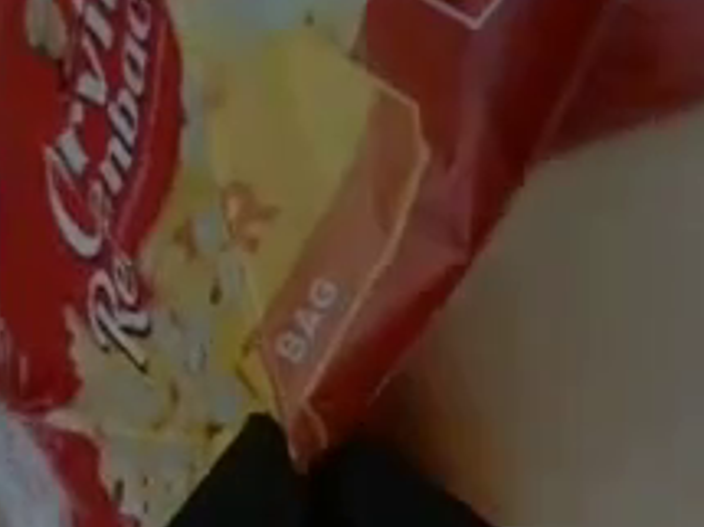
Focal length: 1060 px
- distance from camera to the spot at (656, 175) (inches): 9.3
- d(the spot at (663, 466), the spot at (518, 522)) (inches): 1.3
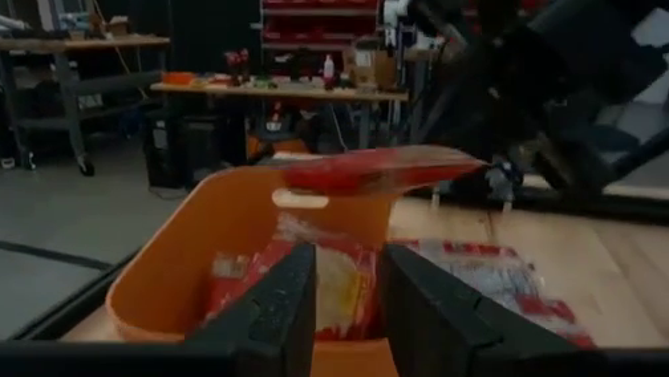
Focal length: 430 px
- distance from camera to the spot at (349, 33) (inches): 135.4
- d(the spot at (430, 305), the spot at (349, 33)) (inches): 141.5
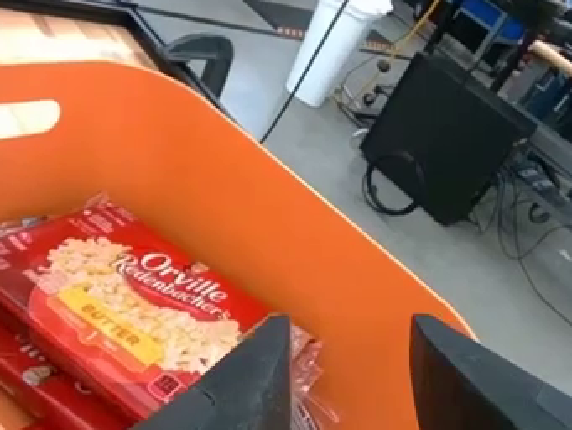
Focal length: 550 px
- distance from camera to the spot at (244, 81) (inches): 103.9
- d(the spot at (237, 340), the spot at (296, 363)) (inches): 1.3
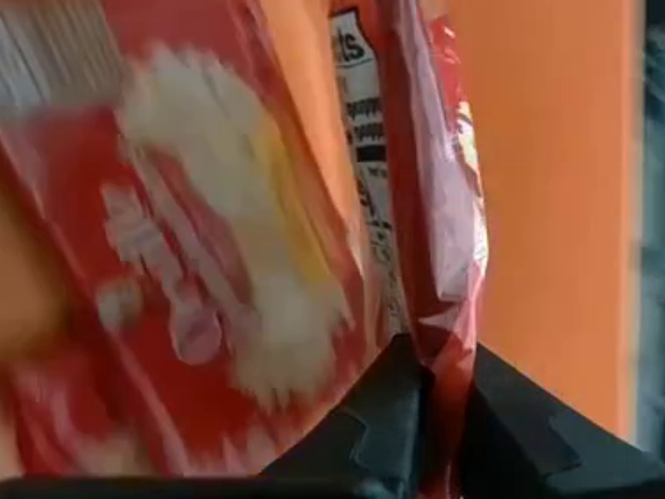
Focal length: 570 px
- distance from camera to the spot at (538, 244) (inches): 8.0
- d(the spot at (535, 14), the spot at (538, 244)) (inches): 3.1
